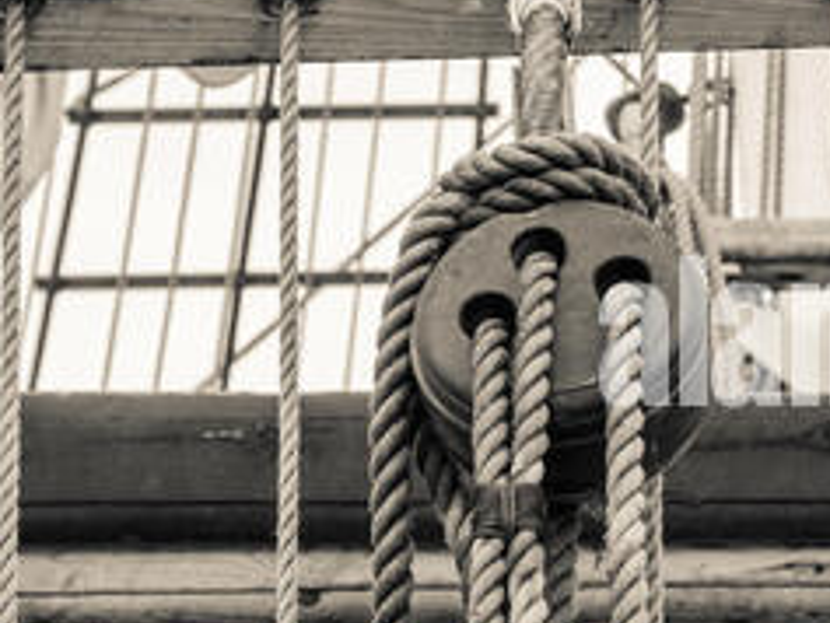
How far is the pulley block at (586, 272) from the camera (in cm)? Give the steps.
Edges: (411, 330), (706, 330)
Physical size ≈ 19.3 cm
Apparent size = 706 - 411 = 295 px
Focal length ≈ 4940 px
Depth = focal length · physical size / apparent size = 4940 · 19.3 / 295 = 323.2 cm
